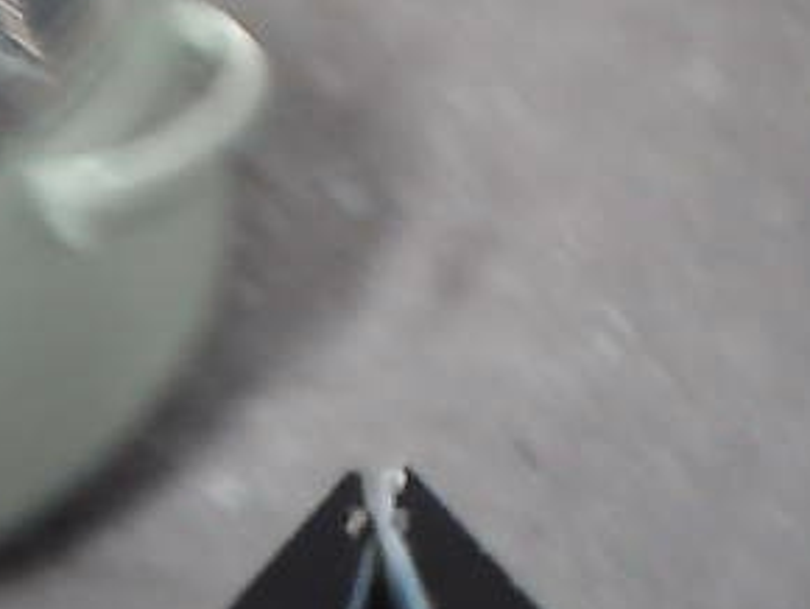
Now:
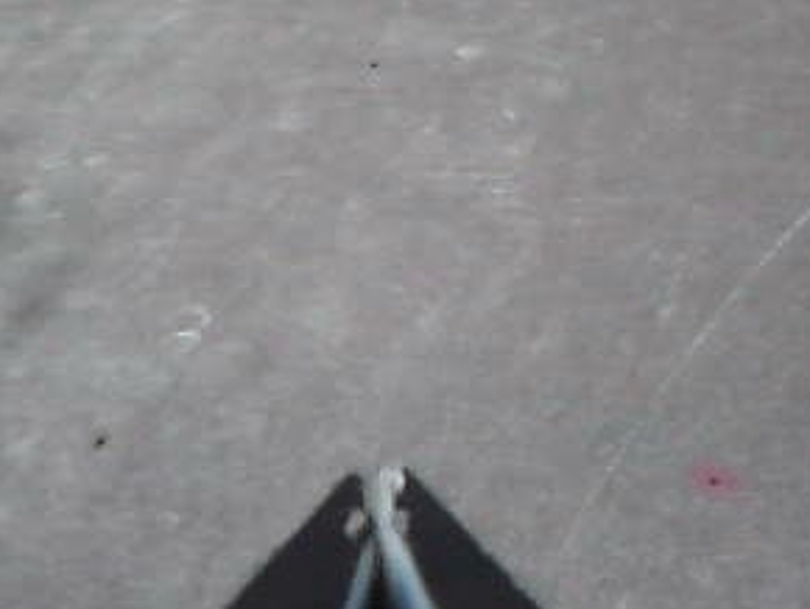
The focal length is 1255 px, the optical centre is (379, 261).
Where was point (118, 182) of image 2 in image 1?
[528, 132]
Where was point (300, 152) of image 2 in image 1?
[717, 123]
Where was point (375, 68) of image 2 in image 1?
[799, 15]
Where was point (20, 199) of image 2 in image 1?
[434, 137]
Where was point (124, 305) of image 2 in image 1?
[543, 295]
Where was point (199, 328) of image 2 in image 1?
[619, 339]
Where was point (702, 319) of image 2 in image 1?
out of view
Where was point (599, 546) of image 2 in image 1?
out of view
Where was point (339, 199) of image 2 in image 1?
[760, 196]
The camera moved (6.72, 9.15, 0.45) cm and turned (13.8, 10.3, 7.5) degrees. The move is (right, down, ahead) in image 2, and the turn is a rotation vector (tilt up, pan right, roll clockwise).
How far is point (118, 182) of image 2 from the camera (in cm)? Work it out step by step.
Same point in image 1: (528, 132)
Lens distortion: small
Corrected for the turn = (528, 132) rotated by (-13.8, -10.3, -7.5) degrees = (303, 432)
Shift in y = 432 - 182 = 250 px
Pixels from centre = 432 - 261 = 171 px
Depth = (focal length · move down - pixels from centre · move ahead) / shift = (1255 · 9.15 - 171 · 0.45) / 250 = (11483.25 - 76.95) / 250 = 11406.3 / 250 = 45.6 cm
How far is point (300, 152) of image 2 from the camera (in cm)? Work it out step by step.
Same point in image 1: (717, 123)
Lens distortion: small
Corrected for the turn = (717, 123) rotated by (-13.8, -10.3, -7.5) degrees = (483, 399)
Shift in y = 399 - 152 = 247 px
Pixels from centre = 399 - 261 = 138 px
Depth = (focal length · move down - pixels from centre · move ahead) / shift = (1255 · 9.15 - 138 · 0.45) / 247 = (11483.25 - 62.1) / 247 = 11421.15 / 247 = 46.2 cm
